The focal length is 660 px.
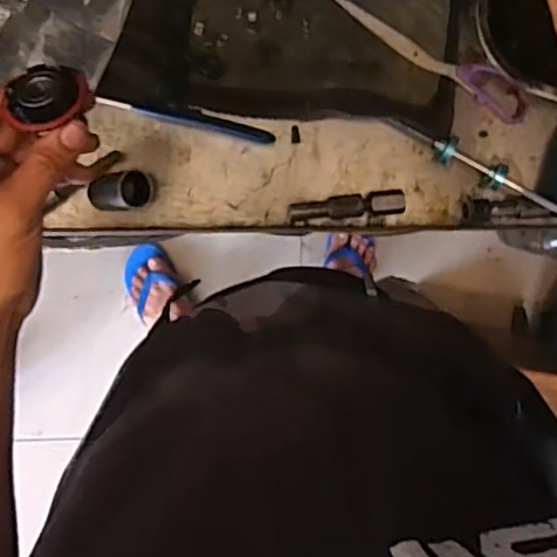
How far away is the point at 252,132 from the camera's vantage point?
1.770 ft

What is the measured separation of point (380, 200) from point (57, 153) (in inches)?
10.43

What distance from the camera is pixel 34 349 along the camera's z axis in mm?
1438

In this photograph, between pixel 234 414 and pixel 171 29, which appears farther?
pixel 171 29

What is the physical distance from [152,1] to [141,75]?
0.064m

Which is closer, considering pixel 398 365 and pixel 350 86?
pixel 398 365

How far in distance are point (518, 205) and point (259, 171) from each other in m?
0.217

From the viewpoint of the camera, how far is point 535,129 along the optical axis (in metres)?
0.549

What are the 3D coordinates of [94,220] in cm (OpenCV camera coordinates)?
(-14.9, -5.0, 54.6)

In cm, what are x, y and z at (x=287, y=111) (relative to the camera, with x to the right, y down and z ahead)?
(0.8, -14.0, 53.4)

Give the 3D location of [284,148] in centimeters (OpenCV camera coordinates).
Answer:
(0.6, -11.1, 54.1)

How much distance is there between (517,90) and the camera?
1.782 ft

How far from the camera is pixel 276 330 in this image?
0.486 meters

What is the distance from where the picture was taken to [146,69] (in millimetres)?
522

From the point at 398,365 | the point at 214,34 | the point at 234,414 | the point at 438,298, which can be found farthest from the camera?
the point at 438,298

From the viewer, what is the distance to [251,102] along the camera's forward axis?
1.756 feet

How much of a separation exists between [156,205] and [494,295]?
1051mm

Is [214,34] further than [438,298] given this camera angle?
No

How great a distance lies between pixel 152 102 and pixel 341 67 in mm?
158

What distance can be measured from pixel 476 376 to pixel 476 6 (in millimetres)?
299

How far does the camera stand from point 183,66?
1.731 feet

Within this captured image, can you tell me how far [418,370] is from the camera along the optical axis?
0.458 m

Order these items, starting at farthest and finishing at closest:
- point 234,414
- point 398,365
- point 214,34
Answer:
point 214,34 > point 398,365 > point 234,414
